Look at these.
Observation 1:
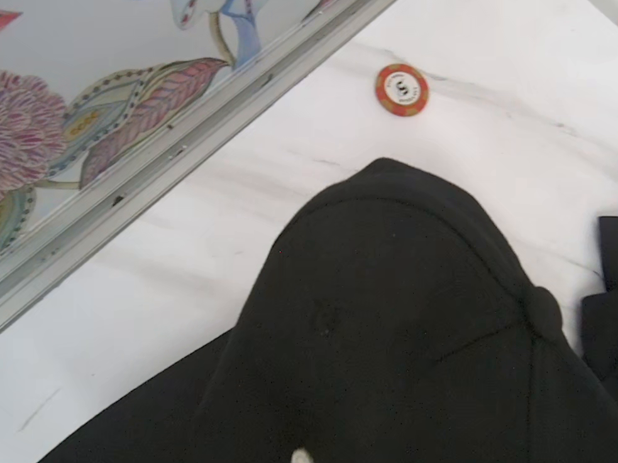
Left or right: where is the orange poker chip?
right
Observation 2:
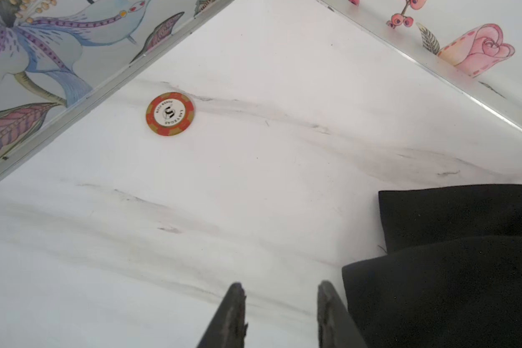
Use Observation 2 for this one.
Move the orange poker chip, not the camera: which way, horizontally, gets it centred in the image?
right
